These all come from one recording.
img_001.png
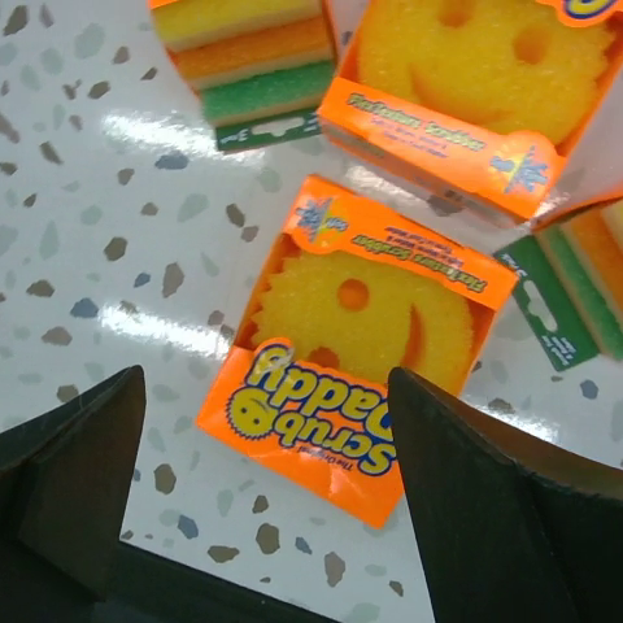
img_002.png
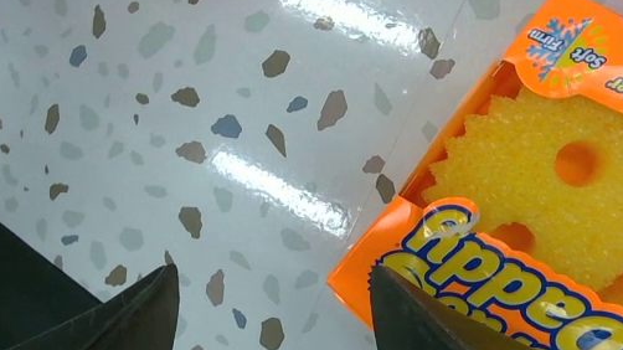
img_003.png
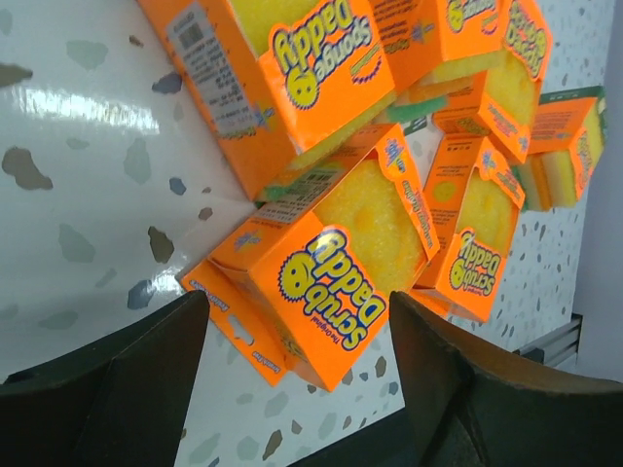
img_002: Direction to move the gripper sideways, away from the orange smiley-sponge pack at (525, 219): left.
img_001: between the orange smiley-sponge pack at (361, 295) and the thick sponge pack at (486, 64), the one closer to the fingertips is the orange smiley-sponge pack.
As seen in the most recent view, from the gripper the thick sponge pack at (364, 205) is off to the right.
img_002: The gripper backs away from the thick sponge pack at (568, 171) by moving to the left.
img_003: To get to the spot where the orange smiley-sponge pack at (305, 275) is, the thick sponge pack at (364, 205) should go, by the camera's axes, 3cm left, 4cm down and 2cm back.
